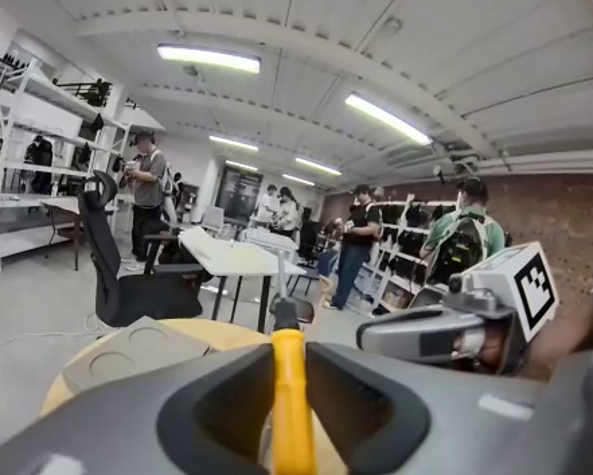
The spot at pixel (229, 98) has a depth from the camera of 10.6 feet.
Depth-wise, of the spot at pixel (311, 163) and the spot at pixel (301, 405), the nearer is the spot at pixel (301, 405).
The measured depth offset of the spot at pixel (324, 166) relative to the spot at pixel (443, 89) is 10.2 feet.
